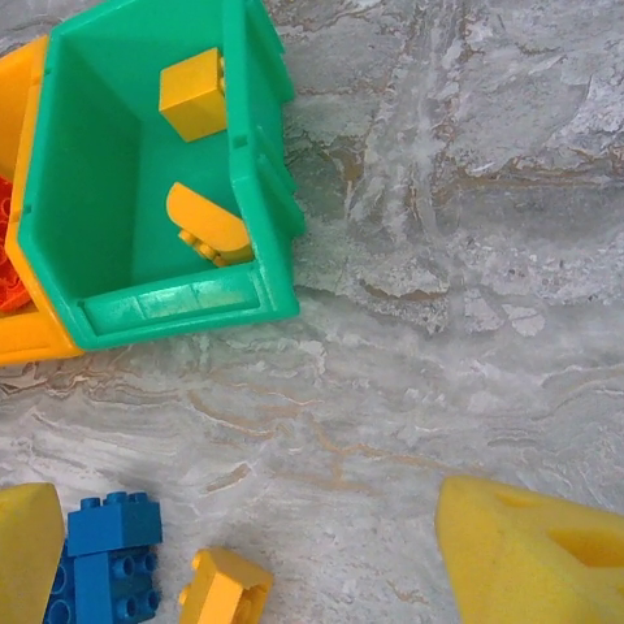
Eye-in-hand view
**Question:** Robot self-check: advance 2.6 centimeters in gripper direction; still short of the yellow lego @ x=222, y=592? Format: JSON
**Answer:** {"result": true}

